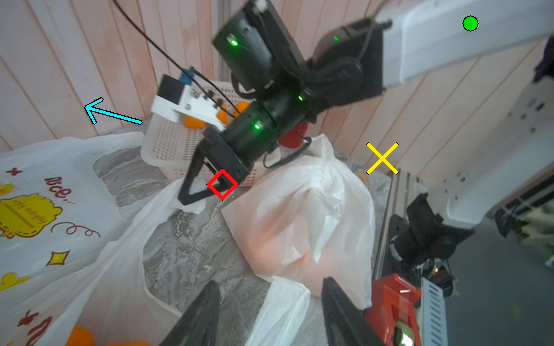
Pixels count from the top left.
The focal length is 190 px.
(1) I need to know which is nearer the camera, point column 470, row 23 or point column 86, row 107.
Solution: point column 470, row 23
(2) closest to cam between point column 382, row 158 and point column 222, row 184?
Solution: point column 222, row 184
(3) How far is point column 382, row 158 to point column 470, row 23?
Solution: approx. 53.7 centimeters
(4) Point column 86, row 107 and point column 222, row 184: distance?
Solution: approx. 48.5 centimeters
